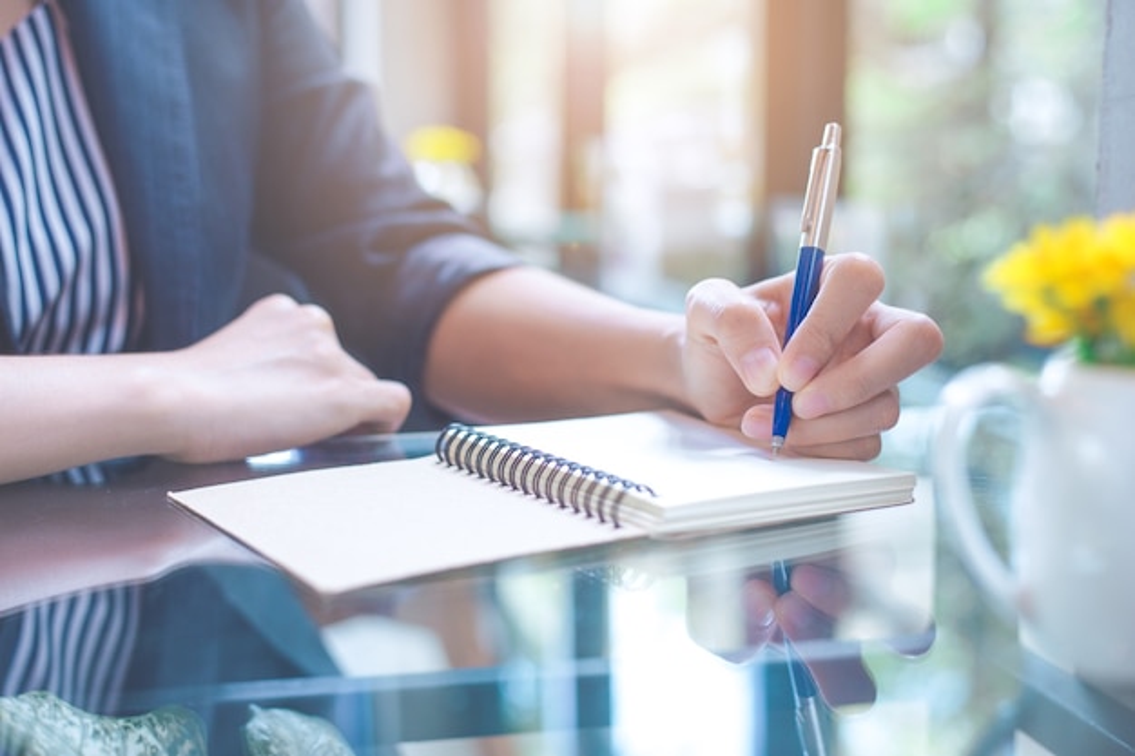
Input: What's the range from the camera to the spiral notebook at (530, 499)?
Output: 0.614 meters
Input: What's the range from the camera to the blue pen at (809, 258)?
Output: 0.676 meters
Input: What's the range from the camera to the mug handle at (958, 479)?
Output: 0.603 meters
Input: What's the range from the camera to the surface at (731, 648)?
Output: 0.508 meters
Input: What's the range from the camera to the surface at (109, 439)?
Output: 0.661 meters
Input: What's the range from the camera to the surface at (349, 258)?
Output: 0.952 meters
